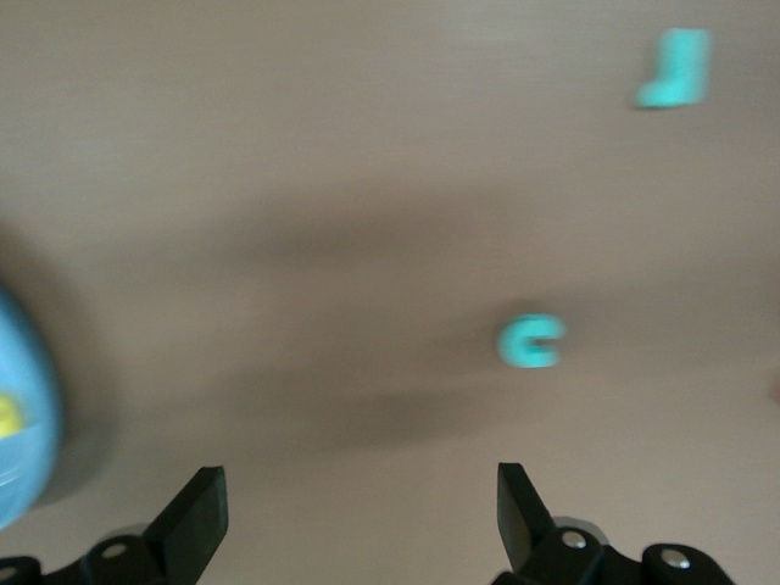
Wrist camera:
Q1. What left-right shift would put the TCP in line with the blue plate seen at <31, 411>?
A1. 6.9 inches to the left, roughly.

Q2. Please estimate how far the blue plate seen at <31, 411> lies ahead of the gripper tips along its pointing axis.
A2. That'd be 2.9 inches.

